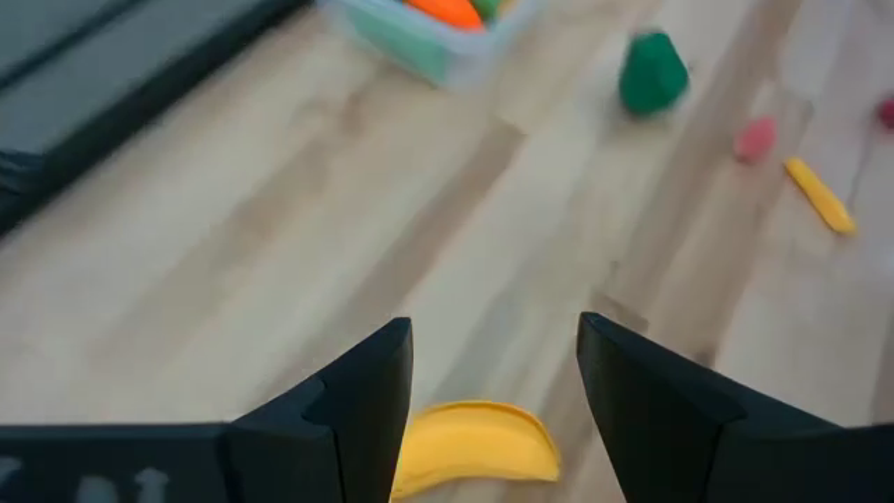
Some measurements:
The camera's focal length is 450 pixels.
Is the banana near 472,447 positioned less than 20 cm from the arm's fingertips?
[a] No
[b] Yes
[b]

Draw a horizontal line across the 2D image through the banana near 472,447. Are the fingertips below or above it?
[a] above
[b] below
[a]

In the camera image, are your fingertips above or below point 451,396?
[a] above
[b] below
[a]

